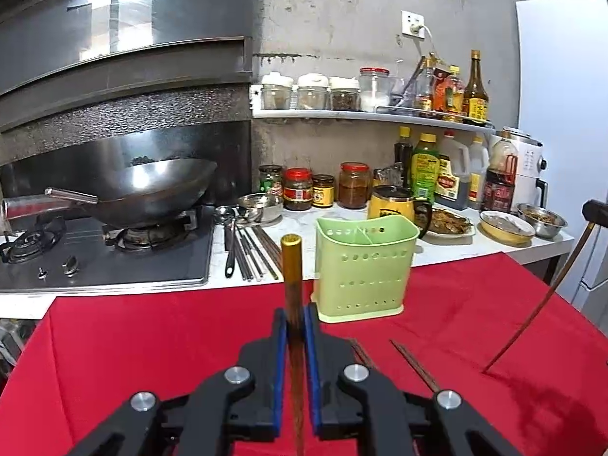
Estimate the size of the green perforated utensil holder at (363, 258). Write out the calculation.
Real size ≈ 15.1 cm
Opposite edges: (362, 319), (368, 220)
Size in pixels = √((368 - 362)² + (319 - 220)²) = 99 px
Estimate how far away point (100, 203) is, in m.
0.466
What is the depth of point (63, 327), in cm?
37.2
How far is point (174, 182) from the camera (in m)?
0.755
